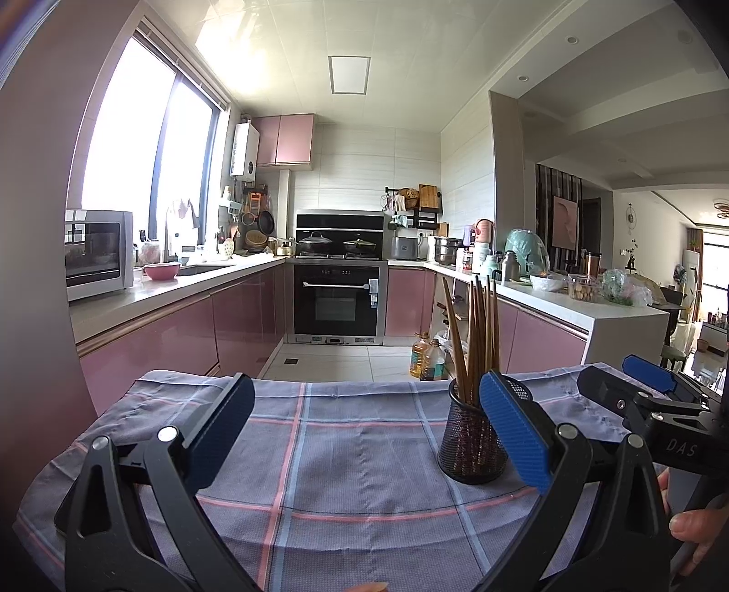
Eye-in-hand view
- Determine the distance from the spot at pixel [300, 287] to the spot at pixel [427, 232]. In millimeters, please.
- Close to 1480 mm.
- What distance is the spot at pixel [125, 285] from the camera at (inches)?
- It's about 25.2 in away.
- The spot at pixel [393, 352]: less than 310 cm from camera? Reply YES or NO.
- YES
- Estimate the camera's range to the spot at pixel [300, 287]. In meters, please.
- Looks like 2.444 m.
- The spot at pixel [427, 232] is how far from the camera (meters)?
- Maybe 2.961 m.
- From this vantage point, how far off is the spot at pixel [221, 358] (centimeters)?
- It's 112.6 cm away.
